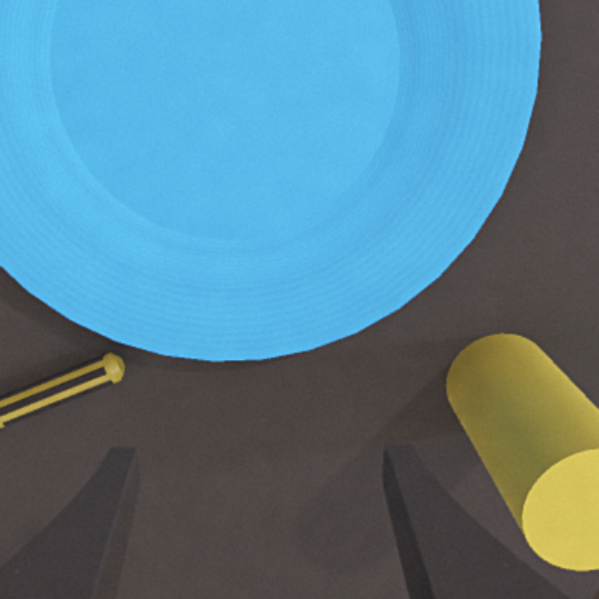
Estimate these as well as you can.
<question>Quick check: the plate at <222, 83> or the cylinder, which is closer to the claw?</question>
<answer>That's the cylinder.</answer>
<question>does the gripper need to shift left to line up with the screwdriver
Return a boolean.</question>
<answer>true</answer>
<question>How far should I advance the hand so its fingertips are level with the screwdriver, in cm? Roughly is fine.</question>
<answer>13 centimetres.</answer>
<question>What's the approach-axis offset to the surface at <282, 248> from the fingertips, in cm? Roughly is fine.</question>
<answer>14 centimetres or so.</answer>
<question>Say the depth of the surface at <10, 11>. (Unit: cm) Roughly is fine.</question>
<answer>25 centimetres.</answer>
